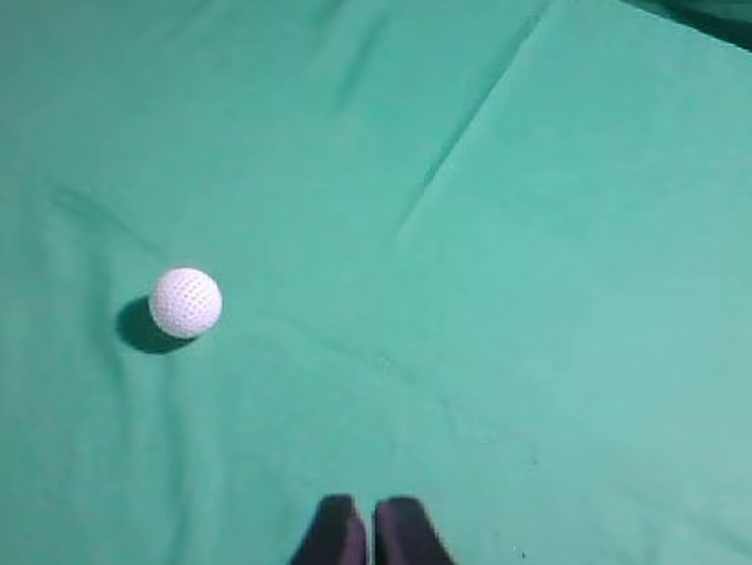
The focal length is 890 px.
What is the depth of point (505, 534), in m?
0.470
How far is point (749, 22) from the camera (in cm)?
68.9
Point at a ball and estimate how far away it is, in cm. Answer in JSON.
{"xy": [186, 301], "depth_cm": 50.4}
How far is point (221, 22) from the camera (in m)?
0.677
